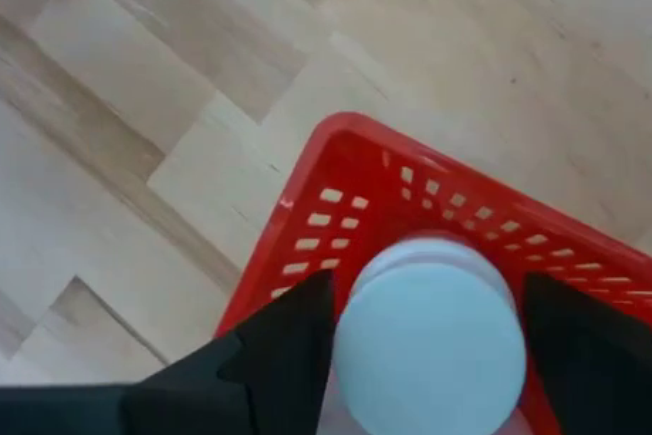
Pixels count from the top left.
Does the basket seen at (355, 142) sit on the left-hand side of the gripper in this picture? Yep
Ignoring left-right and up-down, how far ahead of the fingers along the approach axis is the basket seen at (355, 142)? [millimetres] Counting only the direction the gripper points, the basket seen at (355, 142) is ahead of the jaw tips by 7 millimetres.
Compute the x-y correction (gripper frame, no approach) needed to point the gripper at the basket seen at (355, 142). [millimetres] In the gripper's frame, pointing the fingers straight at the basket seen at (355, 142) calls for a shift of 18 millimetres to the left and 34 millimetres up.
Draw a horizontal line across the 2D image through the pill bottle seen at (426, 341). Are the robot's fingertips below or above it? In the 2D image, the robot's fingertips are above the pill bottle seen at (426, 341).
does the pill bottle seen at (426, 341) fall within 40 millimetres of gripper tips Yep
